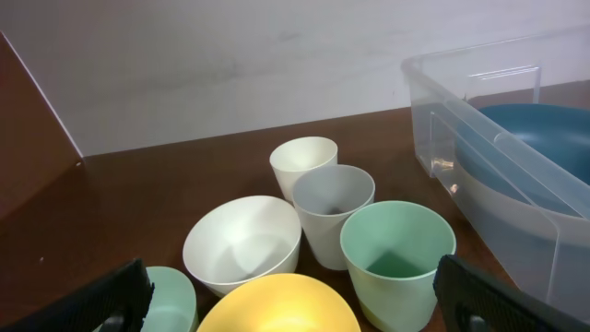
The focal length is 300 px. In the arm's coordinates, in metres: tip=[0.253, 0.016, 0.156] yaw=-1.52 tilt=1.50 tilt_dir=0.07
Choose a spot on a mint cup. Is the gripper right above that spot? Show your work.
Mint cup: pixel (396, 235)
Spot straight below the gripper: below the picture
Gap right in the picture: about 0.066 m
Gap up in the picture: about 0.125 m
Picture right, in the arm's axes = (cos(yaw), sin(yaw)) = (cos(-1.52), sin(-1.52)) = (0.051, -0.999)
Picture up, in the arm's axes = (-sin(yaw), cos(yaw)) = (0.999, 0.051)
Move = gap right * picture right + gap up * picture up = 0.066 * (0.051, -0.999) + 0.125 * (0.999, 0.051) = (0.128, -0.060) m
New position = tip + move = (0.253, 0.016) + (0.128, -0.060) = (0.381, -0.044) m
Distance to move = sqrt(0.128^2 + (-0.060)^2) = 0.141 m
Lined up (within 0.02 m)? 0.141 >= 0.02, so no
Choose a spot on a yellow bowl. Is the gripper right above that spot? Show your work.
Yellow bowl: pixel (286, 301)
Spot straight below the gripper: below the picture
Gap right in the picture: about -0.032 m
Gap up in the picture: about 0.090 m
Picture right, in the arm's axes = (cos(yaw), sin(yaw)) = (cos(-1.52), sin(-1.52)) = (0.051, -0.999)
Picture up, in the arm's axes = (-sin(yaw), cos(yaw)) = (0.999, 0.051)
Move = gap right * picture right + gap up * picture up = -0.032 * (0.051, -0.999) + 0.090 * (0.999, 0.051) = (0.088, 0.037) m
New position = tip + move = (0.253, 0.016) + (0.088, 0.037) = (0.341, 0.053) m
Distance to move = sqrt(0.088^2 + 0.037^2) = 0.095 m
Lined up (within 0.02 m)? 0.095 >= 0.02, so no
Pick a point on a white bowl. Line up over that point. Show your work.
White bowl: pixel (244, 238)
Spot straight below the gripper: below the picture
Gap right in the picture: about -0.091 m
Gap up in the picture: about 0.199 m
Picture right, in the arm's axes = (cos(yaw), sin(yaw)) = (cos(-1.52), sin(-1.52)) = (0.051, -0.999)
Picture up, in the arm's axes = (-sin(yaw), cos(yaw)) = (0.999, 0.051)
Move = gap right * picture right + gap up * picture up = -0.091 * (0.051, -0.999) + 0.199 * (0.999, 0.051) = (0.194, 0.101) m
New position = tip + move = (0.253, 0.016) + (0.194, 0.101) = (0.447, 0.117) m
Distance to move = sqrt(0.194^2 + 0.101^2) = 0.219 m
Lined up to begin with (within 0.02 m)? 0.219 >= 0.02, so no
